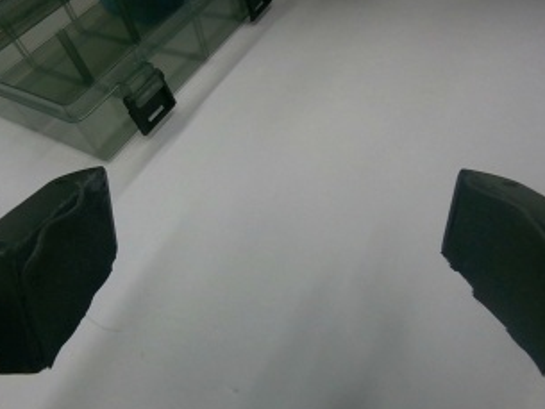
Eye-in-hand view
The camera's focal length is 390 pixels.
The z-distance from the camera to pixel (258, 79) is 0.235 m.
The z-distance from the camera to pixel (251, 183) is 0.188 m.
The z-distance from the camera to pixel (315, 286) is 0.153 m.
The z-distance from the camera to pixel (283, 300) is 0.151 m.
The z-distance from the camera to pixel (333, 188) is 0.180 m.
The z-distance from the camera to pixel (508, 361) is 0.129 m.
